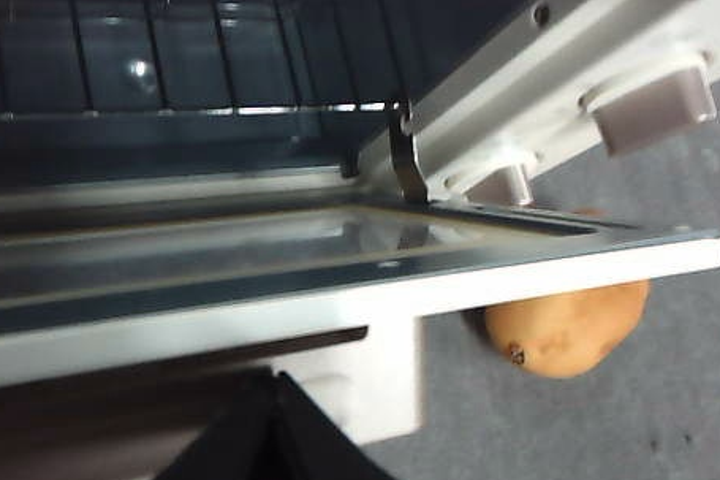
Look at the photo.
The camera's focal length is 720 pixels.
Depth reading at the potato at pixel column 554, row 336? about 32 cm
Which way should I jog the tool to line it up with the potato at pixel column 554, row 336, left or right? right
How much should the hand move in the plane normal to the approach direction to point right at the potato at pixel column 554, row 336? 12 cm to the right / 7 cm down
